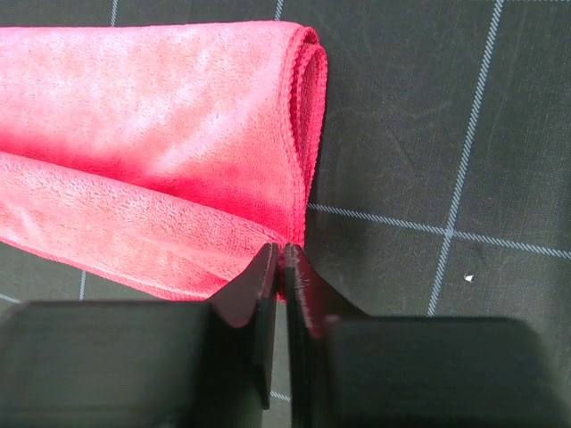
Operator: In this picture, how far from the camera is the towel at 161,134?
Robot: 188mm
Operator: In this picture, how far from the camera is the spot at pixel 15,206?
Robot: 204mm
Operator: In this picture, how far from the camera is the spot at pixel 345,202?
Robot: 179mm
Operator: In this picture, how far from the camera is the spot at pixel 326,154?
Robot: 181mm
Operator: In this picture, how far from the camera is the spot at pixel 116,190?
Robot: 172mm
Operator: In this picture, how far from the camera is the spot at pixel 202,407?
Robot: 48mm
